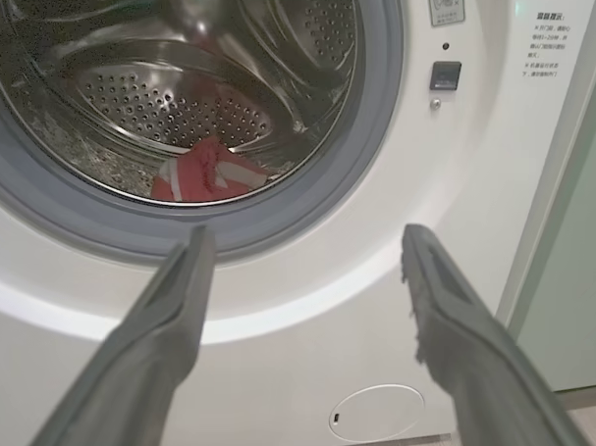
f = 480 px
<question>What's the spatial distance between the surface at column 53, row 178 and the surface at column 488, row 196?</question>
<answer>approx 36.2 cm</answer>
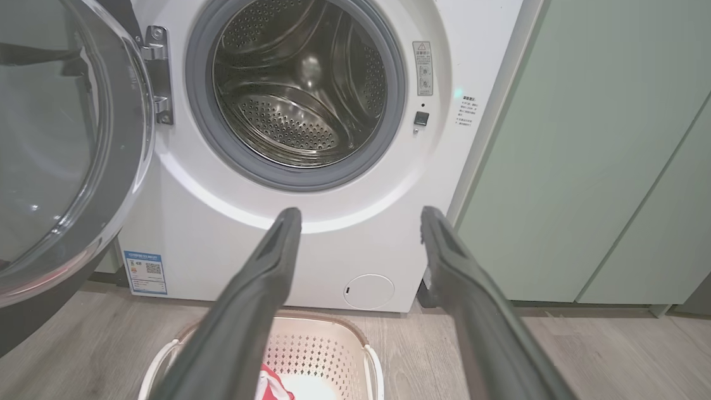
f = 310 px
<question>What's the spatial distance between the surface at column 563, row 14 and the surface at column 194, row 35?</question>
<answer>approx 54.2 cm</answer>
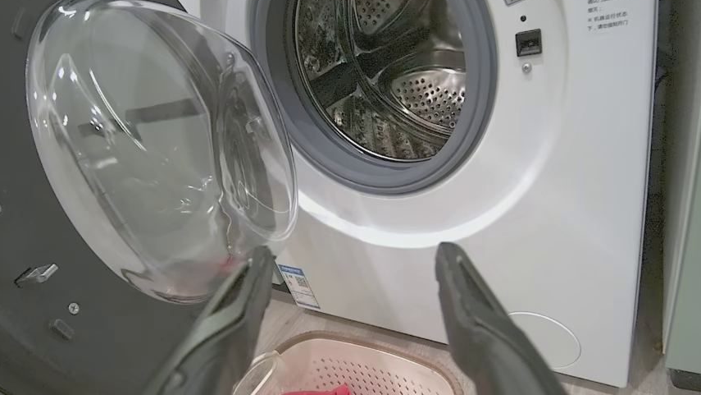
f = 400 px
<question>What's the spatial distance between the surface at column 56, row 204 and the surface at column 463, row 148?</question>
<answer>approx 39.2 cm</answer>
